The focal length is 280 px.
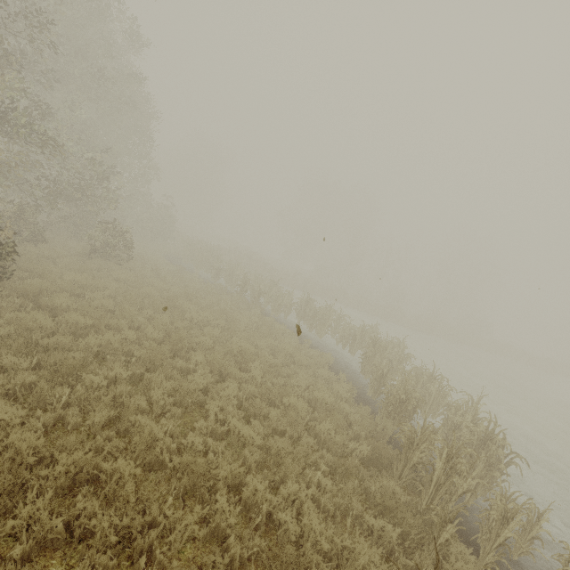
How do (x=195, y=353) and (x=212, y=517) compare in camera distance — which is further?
(x=195, y=353)

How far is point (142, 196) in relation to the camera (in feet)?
77.8

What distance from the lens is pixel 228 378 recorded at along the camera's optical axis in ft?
26.2

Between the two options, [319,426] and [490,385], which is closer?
[319,426]

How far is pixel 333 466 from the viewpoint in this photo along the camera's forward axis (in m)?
6.08

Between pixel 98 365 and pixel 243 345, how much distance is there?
441cm

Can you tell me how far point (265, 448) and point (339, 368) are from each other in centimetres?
722

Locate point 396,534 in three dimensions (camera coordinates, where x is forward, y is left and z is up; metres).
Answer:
(4.61, -1.81, -4.04)

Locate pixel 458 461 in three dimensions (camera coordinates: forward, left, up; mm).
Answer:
(5371, -3265, -3332)

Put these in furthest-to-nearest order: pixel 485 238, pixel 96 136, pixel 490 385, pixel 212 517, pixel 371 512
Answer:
pixel 485 238
pixel 490 385
pixel 96 136
pixel 371 512
pixel 212 517

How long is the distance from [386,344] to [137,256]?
14892 mm

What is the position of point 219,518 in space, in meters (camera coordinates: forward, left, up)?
(4.14, 0.95, -3.40)

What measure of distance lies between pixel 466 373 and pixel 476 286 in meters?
25.1

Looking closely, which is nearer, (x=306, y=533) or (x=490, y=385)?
(x=306, y=533)

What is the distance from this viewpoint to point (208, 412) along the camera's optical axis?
6535mm

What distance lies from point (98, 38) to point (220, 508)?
2103 centimetres

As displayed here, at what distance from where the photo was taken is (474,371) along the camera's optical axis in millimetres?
23047

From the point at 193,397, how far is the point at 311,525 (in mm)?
3704

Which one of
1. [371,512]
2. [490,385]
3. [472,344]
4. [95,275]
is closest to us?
[371,512]

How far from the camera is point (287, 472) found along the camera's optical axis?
5355 mm

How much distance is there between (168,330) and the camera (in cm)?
923
